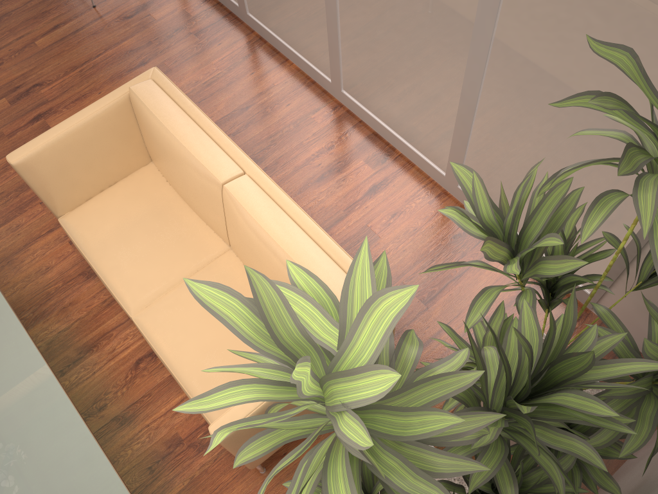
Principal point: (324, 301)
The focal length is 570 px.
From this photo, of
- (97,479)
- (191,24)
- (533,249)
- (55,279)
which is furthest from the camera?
(191,24)

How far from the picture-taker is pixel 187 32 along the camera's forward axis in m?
4.14

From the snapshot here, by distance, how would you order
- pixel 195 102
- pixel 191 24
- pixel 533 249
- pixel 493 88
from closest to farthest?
pixel 533 249
pixel 493 88
pixel 195 102
pixel 191 24

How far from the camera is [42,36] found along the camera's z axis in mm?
4231

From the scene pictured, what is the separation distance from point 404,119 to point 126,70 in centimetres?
210

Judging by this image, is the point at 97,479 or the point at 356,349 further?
the point at 97,479

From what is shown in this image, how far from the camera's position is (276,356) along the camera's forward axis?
1027 millimetres

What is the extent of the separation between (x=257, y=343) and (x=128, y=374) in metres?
2.22

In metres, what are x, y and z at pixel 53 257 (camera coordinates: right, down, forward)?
(-1.61, -0.26, 3.36)

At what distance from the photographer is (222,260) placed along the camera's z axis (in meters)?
2.81

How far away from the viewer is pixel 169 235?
2872 mm

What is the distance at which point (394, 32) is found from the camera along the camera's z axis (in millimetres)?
2830

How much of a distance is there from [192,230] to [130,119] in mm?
648

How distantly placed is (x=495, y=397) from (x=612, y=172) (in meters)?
1.17

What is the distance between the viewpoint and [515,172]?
2762mm

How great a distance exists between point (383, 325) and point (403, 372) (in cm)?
50

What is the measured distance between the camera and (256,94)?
12.5ft

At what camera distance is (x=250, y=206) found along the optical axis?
2.40 metres

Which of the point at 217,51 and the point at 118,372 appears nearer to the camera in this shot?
the point at 118,372

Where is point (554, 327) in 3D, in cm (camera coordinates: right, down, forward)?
(59, 7, 146)

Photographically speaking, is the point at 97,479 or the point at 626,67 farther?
the point at 97,479

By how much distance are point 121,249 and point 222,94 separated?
155cm

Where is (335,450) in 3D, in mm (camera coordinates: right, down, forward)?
(20, 293, 1122)
